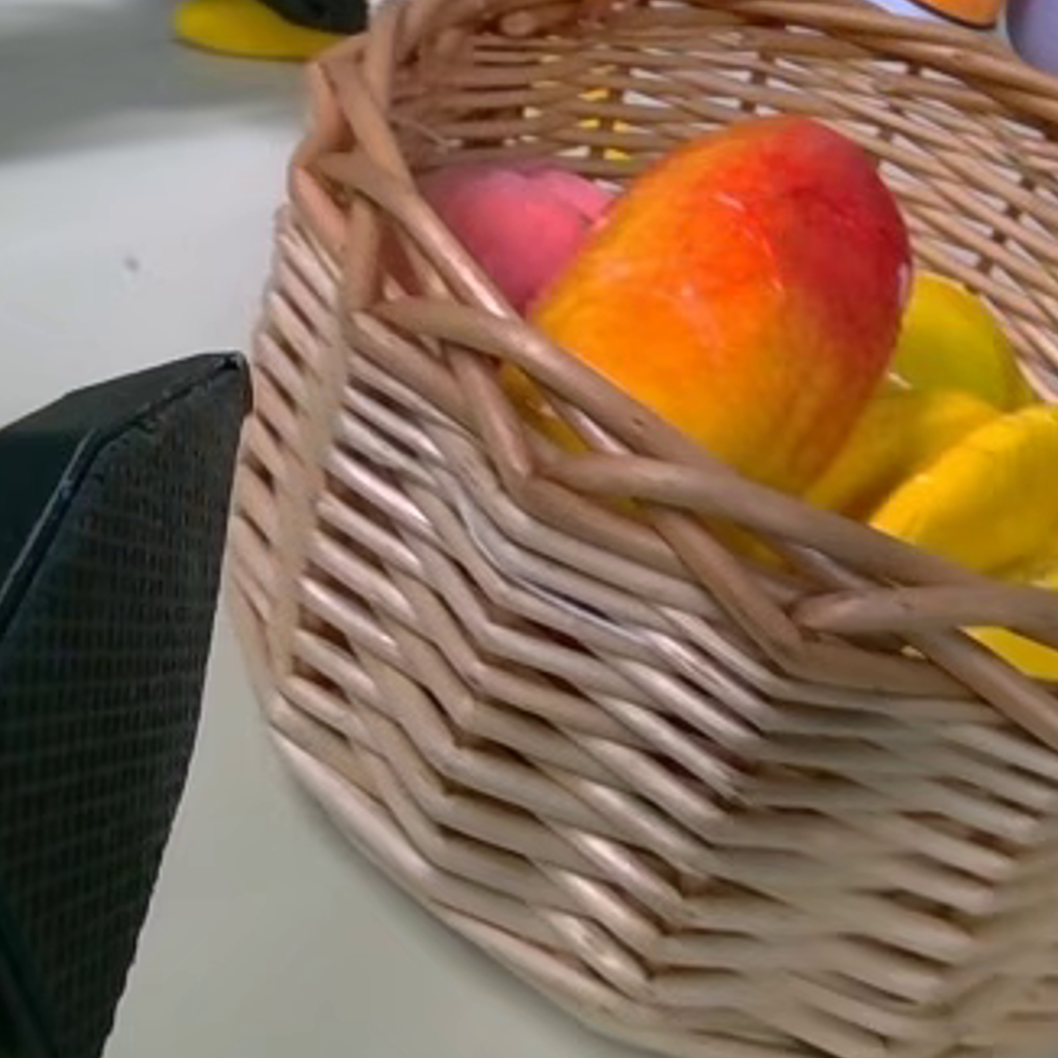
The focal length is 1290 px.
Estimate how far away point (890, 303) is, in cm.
21.2
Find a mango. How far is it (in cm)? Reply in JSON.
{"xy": [722, 287], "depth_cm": 18.2}
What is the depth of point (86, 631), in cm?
6.9
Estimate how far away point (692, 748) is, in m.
0.150
